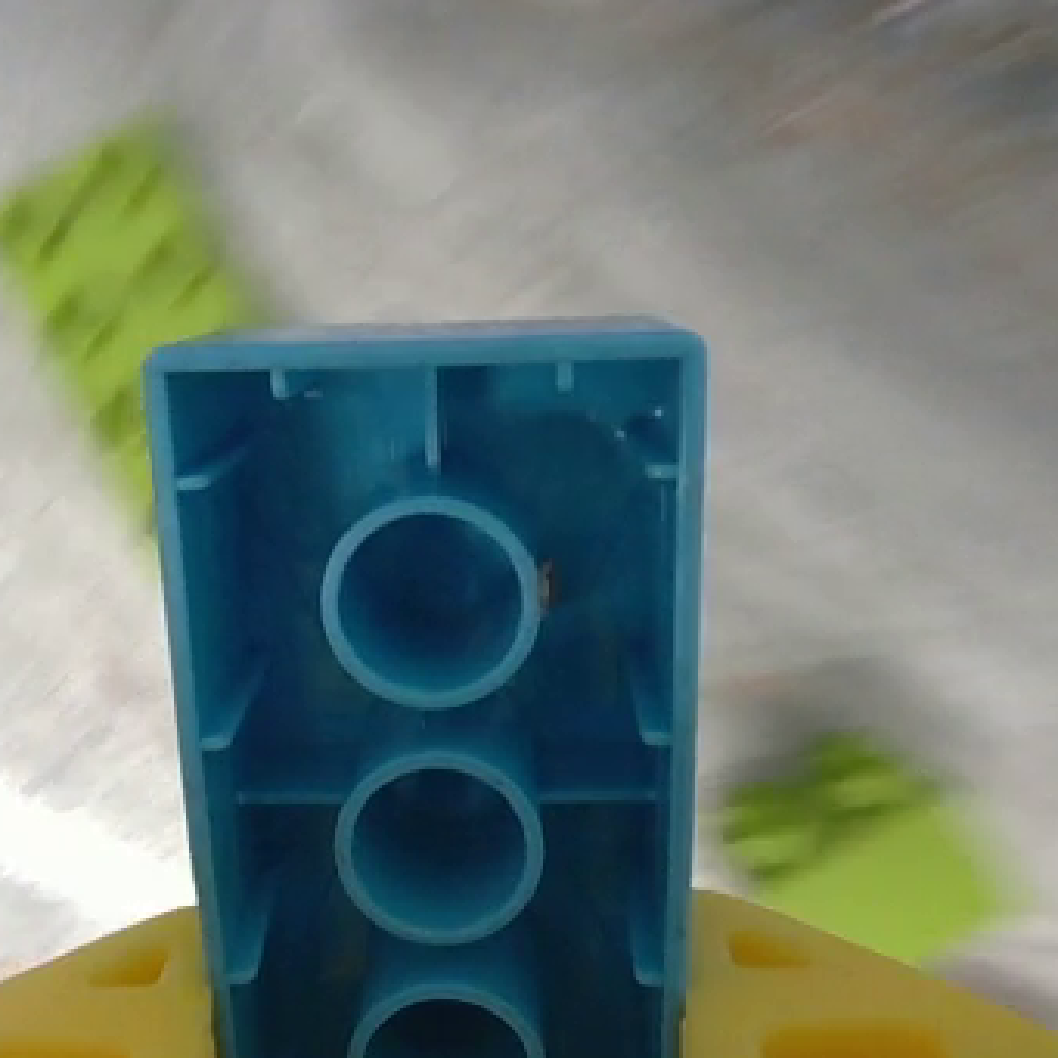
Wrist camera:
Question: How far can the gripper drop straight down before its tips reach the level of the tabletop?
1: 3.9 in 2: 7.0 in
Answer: 1

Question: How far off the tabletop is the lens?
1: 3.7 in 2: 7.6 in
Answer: 2

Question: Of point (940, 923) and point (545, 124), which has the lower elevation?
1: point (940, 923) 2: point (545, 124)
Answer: 2

